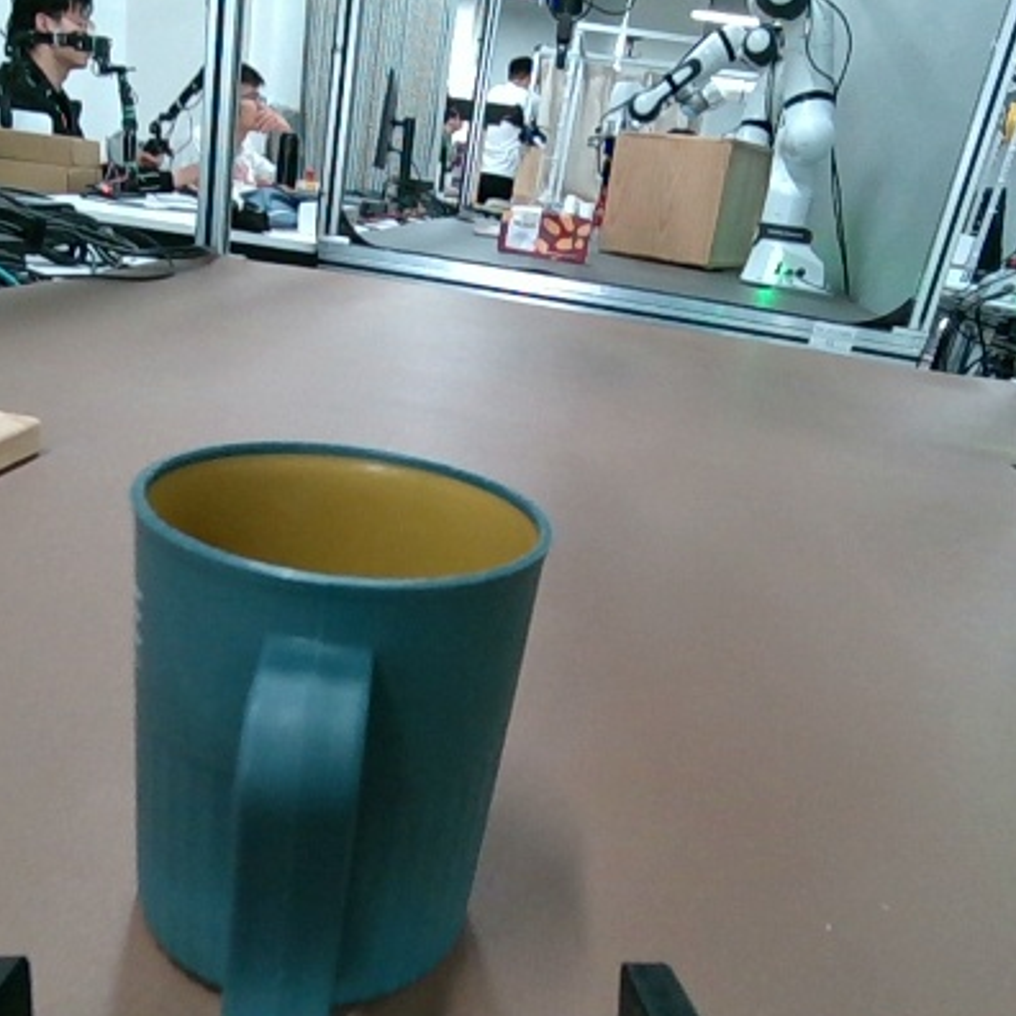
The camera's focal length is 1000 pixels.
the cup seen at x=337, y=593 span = 11.8 centimetres.
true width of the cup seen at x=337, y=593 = 6.9 centimetres.
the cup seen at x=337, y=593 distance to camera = 15.8 centimetres.
